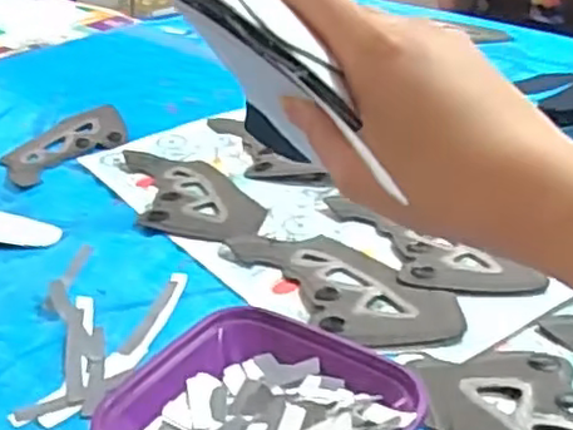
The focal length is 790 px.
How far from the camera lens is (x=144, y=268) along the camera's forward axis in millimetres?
700

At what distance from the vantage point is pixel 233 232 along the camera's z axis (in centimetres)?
74.9

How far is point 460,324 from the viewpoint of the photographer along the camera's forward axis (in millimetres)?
636

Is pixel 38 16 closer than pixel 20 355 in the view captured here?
No

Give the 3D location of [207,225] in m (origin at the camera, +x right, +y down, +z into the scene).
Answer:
(-0.076, 0.010, 0.758)

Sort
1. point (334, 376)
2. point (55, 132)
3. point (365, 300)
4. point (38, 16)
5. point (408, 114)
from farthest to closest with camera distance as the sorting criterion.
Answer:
1. point (38, 16)
2. point (55, 132)
3. point (365, 300)
4. point (334, 376)
5. point (408, 114)

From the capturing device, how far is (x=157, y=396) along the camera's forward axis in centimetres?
54.5

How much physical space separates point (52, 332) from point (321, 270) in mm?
234

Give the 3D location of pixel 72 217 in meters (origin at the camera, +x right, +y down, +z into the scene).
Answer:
(-0.213, 0.003, 0.771)

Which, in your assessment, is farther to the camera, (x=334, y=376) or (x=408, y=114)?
(x=334, y=376)

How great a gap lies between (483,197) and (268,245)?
48.4cm

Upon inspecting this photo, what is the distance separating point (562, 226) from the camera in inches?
9.60

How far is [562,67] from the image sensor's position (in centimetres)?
109.6

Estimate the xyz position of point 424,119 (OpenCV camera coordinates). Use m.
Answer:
(0.044, -0.031, 0.256)

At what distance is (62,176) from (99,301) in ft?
0.765

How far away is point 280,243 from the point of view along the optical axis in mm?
732

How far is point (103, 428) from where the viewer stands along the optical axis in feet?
1.643

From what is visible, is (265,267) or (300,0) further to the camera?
(265,267)

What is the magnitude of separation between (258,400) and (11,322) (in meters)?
0.231

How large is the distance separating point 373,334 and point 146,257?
8.60 inches

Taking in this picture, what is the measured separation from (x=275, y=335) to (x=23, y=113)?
535 mm

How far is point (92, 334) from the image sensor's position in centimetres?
62.4

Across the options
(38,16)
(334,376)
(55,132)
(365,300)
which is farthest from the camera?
(38,16)
